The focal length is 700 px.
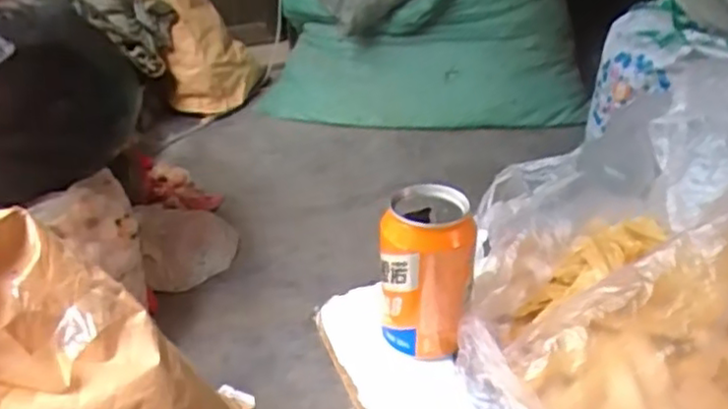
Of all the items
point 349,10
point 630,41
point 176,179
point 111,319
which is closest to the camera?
point 111,319

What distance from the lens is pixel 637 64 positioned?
67.17 inches

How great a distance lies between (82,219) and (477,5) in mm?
1693

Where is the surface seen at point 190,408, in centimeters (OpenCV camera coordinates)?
(-19.3, 22.7, 78.0)

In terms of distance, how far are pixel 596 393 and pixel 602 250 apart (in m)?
0.12

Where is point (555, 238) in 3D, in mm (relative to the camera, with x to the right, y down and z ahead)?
(136, 24, 499)

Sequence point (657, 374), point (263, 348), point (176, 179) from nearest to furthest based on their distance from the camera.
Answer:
1. point (657, 374)
2. point (263, 348)
3. point (176, 179)

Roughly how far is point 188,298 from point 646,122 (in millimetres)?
1095

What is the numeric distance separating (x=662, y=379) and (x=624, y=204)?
0.618ft

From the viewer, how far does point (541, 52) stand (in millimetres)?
2406

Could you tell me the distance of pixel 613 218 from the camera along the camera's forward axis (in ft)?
1.85

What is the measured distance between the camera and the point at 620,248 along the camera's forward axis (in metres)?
0.51

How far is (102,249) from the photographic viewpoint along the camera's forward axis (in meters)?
1.19

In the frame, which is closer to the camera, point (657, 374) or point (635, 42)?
point (657, 374)

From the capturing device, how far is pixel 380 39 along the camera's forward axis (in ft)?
8.34

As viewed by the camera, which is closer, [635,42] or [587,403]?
[587,403]

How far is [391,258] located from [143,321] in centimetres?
44.1

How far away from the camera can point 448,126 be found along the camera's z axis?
246.8cm

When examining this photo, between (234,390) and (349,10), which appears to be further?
(349,10)

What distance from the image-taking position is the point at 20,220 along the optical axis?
0.76 m

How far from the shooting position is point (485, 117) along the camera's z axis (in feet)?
7.97

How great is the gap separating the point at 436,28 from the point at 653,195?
2.00m

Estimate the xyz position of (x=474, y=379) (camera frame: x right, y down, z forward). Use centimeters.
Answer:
(7.2, 11.4, 45.6)
